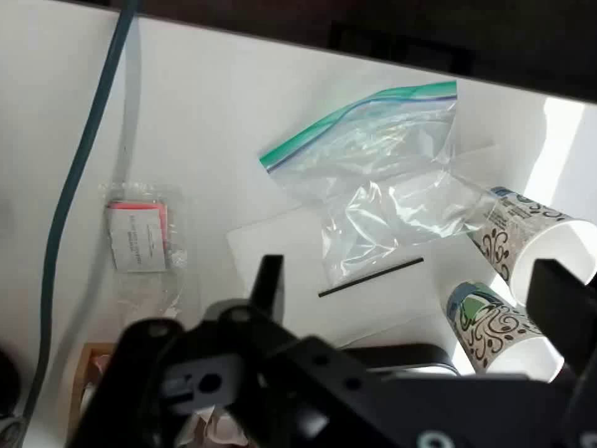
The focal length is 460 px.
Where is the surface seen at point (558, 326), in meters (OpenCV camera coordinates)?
(0.080, 0.032, 0.137)

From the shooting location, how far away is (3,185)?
0.38m

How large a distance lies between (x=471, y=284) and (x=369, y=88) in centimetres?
25.3

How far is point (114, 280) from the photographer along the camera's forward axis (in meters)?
0.43

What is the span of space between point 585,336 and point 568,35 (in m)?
1.42

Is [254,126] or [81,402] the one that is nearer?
[254,126]

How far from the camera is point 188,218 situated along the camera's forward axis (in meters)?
0.42

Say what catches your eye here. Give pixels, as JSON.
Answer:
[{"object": "clear zip bag", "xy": [378, 168]}]

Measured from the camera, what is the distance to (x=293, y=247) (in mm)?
451

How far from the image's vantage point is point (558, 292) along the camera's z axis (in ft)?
0.45

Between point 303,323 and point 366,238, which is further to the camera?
point 303,323

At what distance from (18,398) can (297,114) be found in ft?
1.31

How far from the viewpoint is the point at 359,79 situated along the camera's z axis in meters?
0.39

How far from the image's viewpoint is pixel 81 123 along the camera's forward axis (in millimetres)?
366

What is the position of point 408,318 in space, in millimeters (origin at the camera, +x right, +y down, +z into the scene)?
(128, 109, 523)

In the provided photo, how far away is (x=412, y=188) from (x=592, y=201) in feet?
0.89

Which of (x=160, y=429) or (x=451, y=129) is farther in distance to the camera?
(x=451, y=129)

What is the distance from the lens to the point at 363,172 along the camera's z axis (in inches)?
16.84
